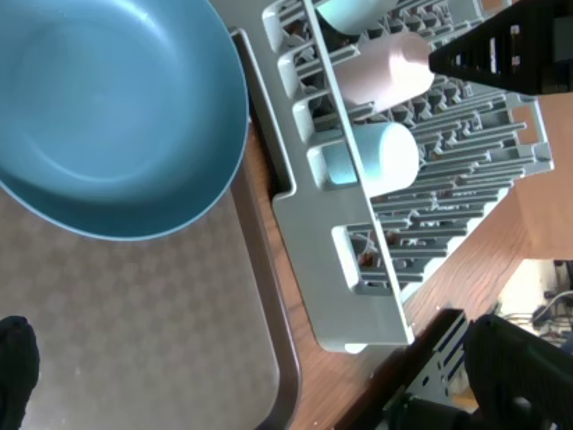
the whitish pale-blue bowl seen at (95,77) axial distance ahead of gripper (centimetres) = 25.0
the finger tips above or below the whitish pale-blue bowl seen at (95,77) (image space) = below
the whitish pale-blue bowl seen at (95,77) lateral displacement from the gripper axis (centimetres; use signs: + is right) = -10.9
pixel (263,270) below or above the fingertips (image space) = above
